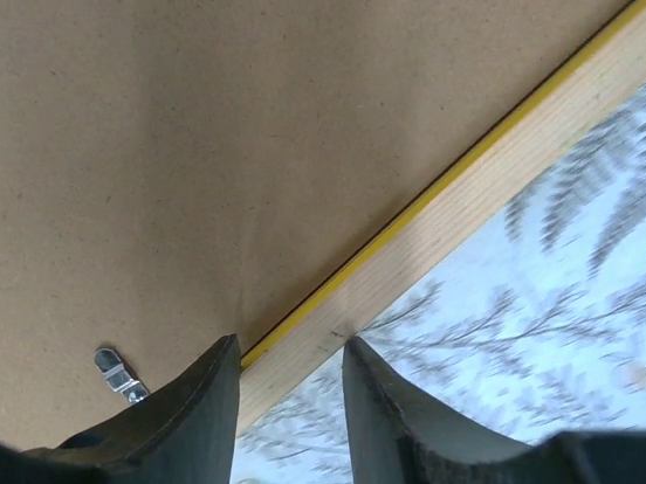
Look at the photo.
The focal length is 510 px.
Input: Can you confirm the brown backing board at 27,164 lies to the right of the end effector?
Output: no
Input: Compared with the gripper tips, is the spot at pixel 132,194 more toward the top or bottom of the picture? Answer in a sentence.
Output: The spot at pixel 132,194 is nearer the top of the picture than the gripper tips.
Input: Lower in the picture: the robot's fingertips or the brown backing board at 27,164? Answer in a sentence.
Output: The robot's fingertips are lower in the picture.
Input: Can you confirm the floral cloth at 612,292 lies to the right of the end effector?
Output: yes
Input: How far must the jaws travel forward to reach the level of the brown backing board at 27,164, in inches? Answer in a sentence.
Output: In the gripper's forward direction, the gap from the tips to the brown backing board at 27,164 measures 1.4 in.
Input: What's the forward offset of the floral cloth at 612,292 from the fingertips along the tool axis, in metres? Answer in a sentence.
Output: Along where the gripper points, the separation between its tips and the floral cloth at 612,292 is 0.022 m.
